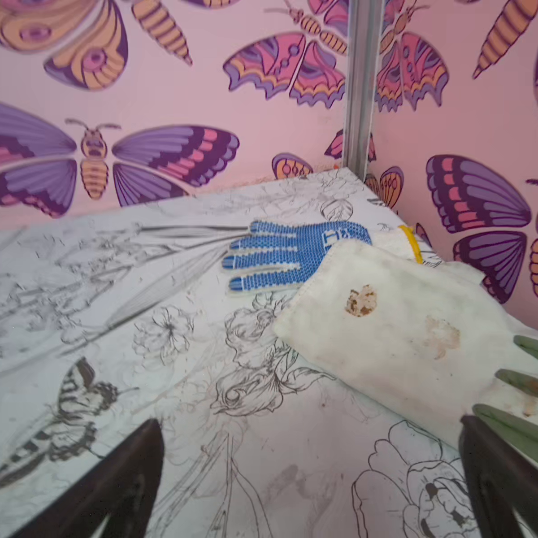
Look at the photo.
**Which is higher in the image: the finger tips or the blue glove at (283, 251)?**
the blue glove at (283, 251)

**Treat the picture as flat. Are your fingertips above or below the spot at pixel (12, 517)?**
above

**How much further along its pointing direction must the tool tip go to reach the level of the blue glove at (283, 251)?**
about 24.5 cm

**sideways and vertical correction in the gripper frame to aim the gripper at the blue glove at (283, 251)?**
3.3 cm to the left, 5.2 cm down

